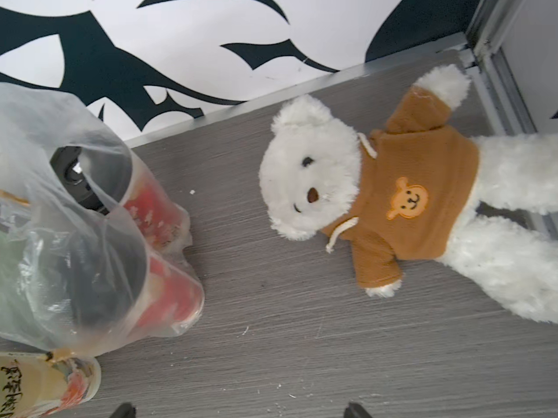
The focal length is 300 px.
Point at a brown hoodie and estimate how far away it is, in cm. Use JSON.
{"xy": [416, 183], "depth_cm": 28.5}
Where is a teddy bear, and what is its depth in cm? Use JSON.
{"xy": [390, 190], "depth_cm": 29.2}
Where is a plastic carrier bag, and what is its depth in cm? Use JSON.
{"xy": [82, 280], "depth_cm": 18.9}
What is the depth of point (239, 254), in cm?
41.3
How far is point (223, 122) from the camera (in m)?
0.481
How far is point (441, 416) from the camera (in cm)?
30.4
